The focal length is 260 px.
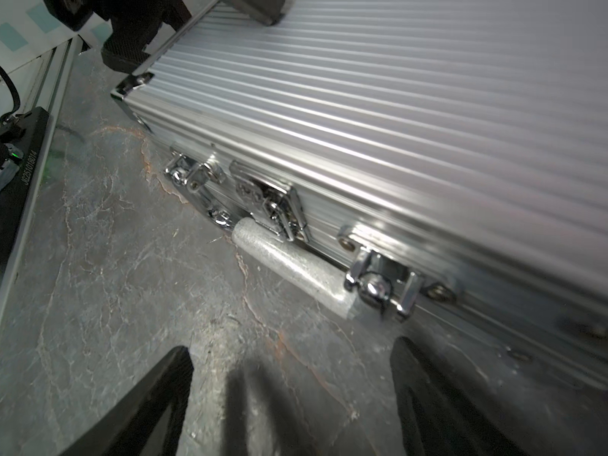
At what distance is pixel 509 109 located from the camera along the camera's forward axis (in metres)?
0.067

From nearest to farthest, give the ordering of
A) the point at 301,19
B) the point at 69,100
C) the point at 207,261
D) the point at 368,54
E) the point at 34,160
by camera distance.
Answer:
1. the point at 368,54
2. the point at 301,19
3. the point at 207,261
4. the point at 34,160
5. the point at 69,100

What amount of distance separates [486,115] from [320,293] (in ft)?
0.260

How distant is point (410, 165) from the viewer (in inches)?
2.64

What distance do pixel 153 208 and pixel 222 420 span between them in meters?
0.128

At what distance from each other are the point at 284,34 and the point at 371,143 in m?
0.075

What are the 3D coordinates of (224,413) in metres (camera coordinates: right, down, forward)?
(-0.033, 0.071, 0.105)

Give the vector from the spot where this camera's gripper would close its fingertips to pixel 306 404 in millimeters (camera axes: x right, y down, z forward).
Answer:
(6, 16, 5)

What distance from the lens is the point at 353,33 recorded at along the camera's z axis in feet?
0.324

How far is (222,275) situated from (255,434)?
0.066 meters

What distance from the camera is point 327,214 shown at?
0.084 metres

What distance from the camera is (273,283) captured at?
0.126m

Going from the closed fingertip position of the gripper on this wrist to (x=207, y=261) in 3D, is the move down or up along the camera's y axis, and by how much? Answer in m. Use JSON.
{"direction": "up", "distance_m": 0.031}

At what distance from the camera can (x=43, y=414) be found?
0.394 feet

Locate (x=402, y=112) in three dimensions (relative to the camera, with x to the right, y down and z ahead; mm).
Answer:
(28, -31, 75)

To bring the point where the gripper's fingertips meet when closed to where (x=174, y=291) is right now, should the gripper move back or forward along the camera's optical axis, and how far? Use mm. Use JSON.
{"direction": "forward", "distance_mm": 39}

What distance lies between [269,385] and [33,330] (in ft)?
0.506

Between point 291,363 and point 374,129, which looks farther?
point 291,363

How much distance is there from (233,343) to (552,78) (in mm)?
137

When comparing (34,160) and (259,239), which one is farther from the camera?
(34,160)

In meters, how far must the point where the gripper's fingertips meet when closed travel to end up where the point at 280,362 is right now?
0.015

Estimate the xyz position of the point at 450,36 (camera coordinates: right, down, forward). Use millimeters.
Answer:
(47, -58, 84)

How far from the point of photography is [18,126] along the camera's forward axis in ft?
0.833

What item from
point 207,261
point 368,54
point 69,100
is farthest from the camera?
point 69,100

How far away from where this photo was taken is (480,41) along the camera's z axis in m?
0.080

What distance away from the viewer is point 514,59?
74 mm

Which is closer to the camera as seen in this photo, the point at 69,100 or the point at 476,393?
the point at 476,393
